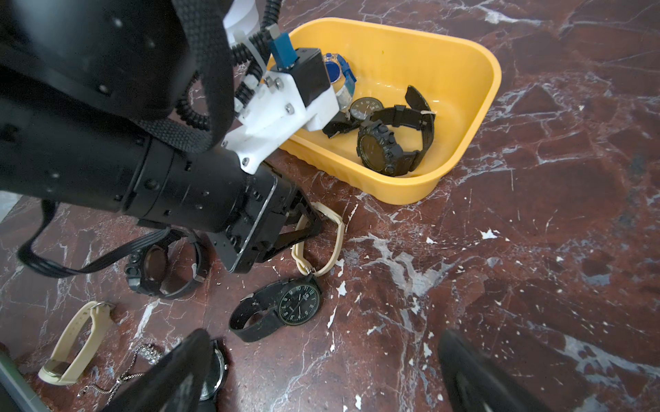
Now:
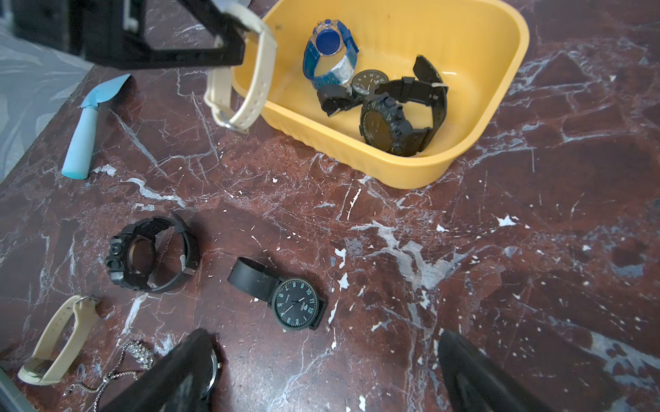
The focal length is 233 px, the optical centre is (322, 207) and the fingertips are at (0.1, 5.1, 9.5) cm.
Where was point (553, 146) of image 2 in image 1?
[529, 167]
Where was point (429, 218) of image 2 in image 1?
[419, 231]
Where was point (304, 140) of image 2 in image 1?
[306, 160]
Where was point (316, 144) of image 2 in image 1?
[317, 163]
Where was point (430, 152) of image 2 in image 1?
[420, 172]
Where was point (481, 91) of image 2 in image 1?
[464, 117]
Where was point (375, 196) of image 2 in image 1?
[371, 211]
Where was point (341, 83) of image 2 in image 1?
[340, 109]
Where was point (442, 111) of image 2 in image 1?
[430, 135]
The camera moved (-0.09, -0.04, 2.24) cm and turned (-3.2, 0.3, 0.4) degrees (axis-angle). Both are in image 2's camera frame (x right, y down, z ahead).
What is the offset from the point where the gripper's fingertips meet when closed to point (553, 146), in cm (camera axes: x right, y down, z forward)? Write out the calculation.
Same point in image 1: (529, 167)
Lens distortion: small
Corrected for the turn = (529, 167) rotated by (3.2, -0.3, -0.4) degrees = (529, 152)
Disparity in x = 529 − 553 = -24 px
Pixels from centre = 529 − 322 = 207 px
Depth = (focal length × move right − pixels from centre × move ahead) ÷ disparity = (233 × (-0.09) − 207 × 2.24) ÷ (-24) = (-20.97 − 463.68) ÷ (-24) = -484.65 ÷ (-24) = 20.2 cm
Right of the camera ≈ 20.2 cm
Down from the camera ≈ -5.0 cm
From the fingertips = (right, down, depth) − fingertips = (20.2, -5.0, 20.2) − (0.1, 5.1, 9.5) = (20.1, -10.1, 10.7) cm
If I closed now, would that point be between the fingertips? no
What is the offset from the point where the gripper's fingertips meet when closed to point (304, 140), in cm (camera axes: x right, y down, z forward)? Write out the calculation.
Same point in image 1: (306, 160)
Lens distortion: small
Corrected for the turn = (306, 160) rotated by (3.2, -0.3, -0.4) degrees = (304, 146)
Disparity in y = 146 − 140 = 6 px, too small to triangulate
Depth ≈ 25.0 cm
Right of the camera ≈ -1.9 cm
Down from the camera ≈ -6.7 cm
From the fingertips = (right, down, depth) − fingertips = (-1.9, -6.7, 25.0) − (0.1, 5.1, 9.5) = (-2.0, -11.8, 15.5) cm
If I closed now, would that point be between the fingertips? no
